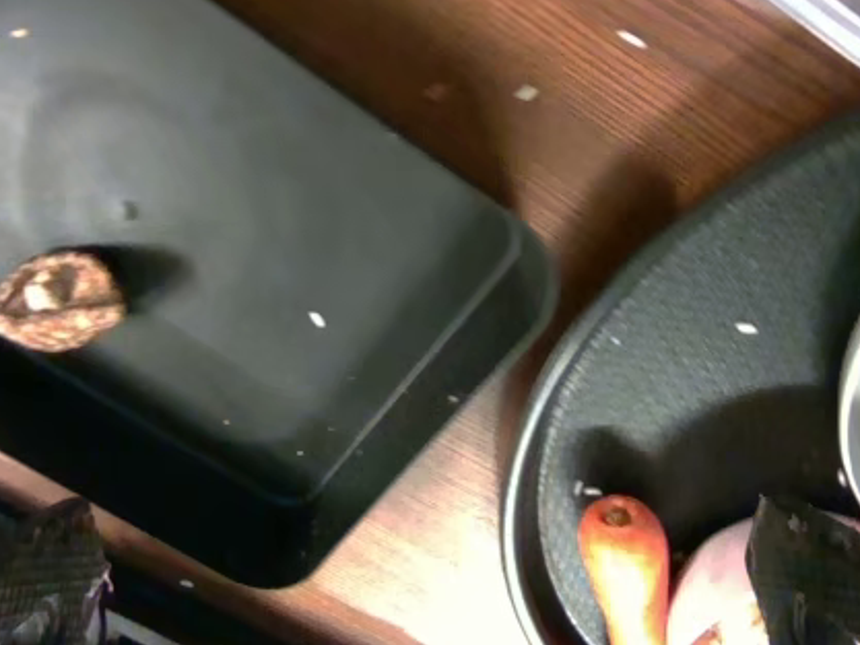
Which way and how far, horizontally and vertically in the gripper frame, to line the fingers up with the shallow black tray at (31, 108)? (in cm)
left by 13.8, then up by 2.9
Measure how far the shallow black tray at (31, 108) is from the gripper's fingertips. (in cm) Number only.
21.7
